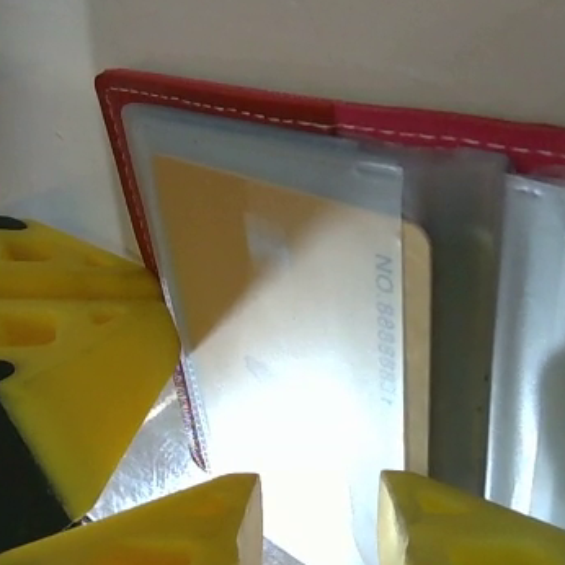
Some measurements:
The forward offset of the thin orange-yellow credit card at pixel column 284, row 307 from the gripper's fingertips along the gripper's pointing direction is 0.024 meters.
